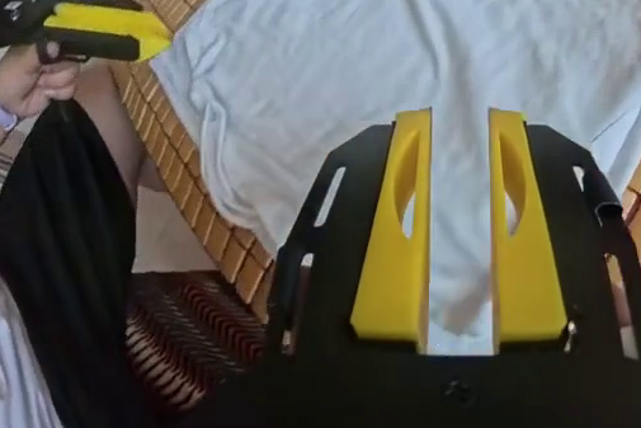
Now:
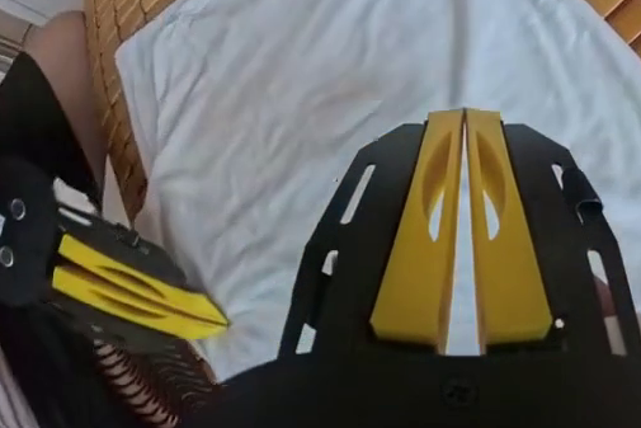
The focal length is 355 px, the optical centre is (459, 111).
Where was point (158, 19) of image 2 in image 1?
[185, 27]
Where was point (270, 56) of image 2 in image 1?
[279, 9]
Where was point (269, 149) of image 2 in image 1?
[286, 62]
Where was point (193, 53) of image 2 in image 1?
[219, 32]
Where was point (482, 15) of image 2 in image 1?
out of view
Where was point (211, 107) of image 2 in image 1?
[237, 57]
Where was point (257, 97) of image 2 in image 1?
[272, 36]
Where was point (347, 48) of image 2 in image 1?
out of view
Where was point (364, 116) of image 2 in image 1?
[351, 17]
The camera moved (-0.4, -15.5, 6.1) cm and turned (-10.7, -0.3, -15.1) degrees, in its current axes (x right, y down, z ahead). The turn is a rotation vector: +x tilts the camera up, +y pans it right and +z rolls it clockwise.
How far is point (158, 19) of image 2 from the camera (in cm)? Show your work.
In image 1: (185, 27)
Lens distortion: too large to triangulate
Estimated depth ≈ 24.1 cm
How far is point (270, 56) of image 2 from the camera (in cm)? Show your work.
In image 1: (279, 9)
Lens distortion: too large to triangulate
Estimated depth ≈ 21.9 cm
